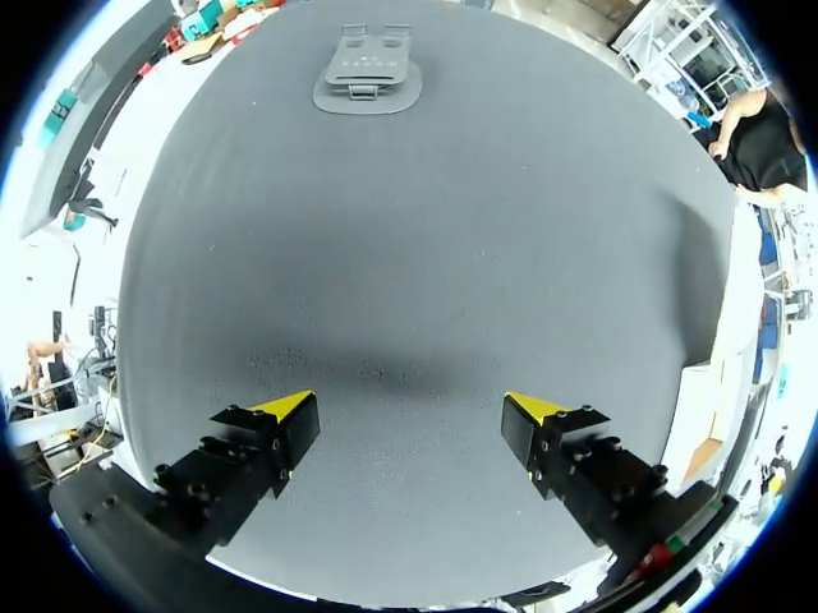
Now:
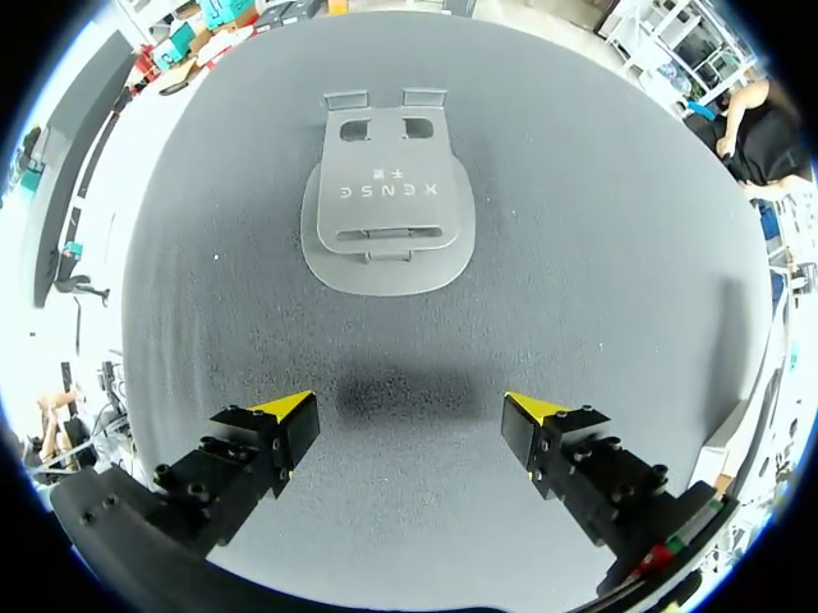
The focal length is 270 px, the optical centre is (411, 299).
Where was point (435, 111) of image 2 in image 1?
[403, 37]
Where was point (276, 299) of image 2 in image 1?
[288, 116]
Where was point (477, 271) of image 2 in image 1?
[416, 106]
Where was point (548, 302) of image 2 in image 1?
[469, 128]
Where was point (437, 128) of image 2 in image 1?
[402, 43]
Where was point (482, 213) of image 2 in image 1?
[425, 84]
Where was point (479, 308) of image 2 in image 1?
[416, 122]
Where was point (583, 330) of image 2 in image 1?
[501, 150]
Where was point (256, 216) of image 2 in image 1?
[286, 83]
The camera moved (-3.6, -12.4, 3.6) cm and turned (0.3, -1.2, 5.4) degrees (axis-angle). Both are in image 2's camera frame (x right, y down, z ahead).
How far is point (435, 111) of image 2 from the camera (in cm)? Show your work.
Match in image 1: (403, 37)
Lens distortion: too large to triangulate
Depth ≈ 10.9 cm
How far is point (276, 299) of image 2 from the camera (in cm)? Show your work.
Match in image 1: (288, 116)
Lens distortion: too large to triangulate
Depth ≈ 11.5 cm
